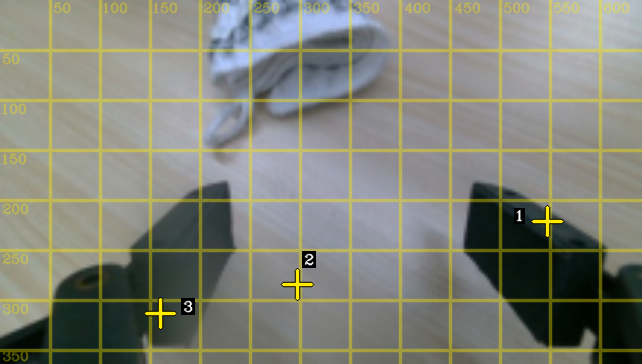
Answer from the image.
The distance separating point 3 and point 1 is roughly 82 mm.
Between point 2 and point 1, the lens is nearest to point 1.
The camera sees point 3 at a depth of 64 mm.
